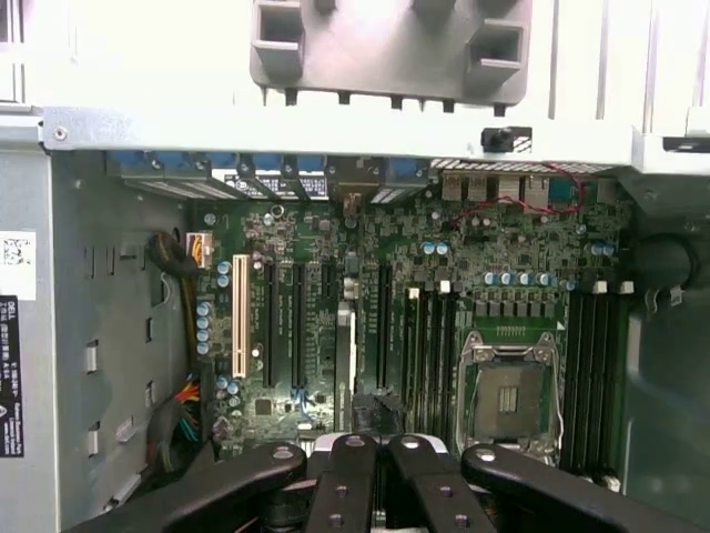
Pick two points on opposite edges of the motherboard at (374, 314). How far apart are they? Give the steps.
True size: about 27.2 cm
Endpoints: (197, 311), (569, 318)
Size in the image = sqrt((569 - 197)^2 + (318 - 311)^2) = 372 px
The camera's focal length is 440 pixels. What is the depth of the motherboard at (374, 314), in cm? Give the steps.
Distance = focal length * true size / size in the image = 440 * 27.2 / 372 = 32.2 cm
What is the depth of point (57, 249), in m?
0.17
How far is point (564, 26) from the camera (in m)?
0.33
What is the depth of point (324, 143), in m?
0.16
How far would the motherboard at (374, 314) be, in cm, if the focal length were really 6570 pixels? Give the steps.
Distance = focal length * true size / size in the image = 6570 * 27.2 / 372 = 480.4 cm
